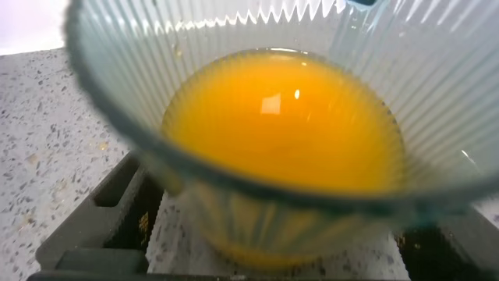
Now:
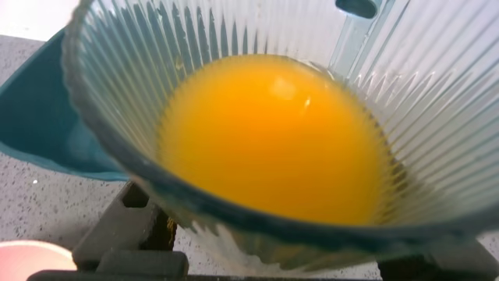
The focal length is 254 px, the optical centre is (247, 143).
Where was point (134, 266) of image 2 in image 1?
on the gripper
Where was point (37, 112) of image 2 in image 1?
out of view
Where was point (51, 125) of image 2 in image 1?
out of view
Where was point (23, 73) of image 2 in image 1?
out of view
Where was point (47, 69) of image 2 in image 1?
out of view
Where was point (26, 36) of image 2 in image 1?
out of view
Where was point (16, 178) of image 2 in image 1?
out of view
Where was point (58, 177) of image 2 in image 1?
out of view
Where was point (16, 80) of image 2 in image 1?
out of view
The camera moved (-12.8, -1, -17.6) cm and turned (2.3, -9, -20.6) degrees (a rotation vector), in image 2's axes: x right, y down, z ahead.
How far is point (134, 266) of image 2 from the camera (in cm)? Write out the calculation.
Match in image 1: it moves with the camera, so can't triangulate
Depth ~ 6.0 cm
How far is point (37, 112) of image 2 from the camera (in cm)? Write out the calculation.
Match in image 1: out of view, so can't triangulate
Depth ~ 25.5 cm
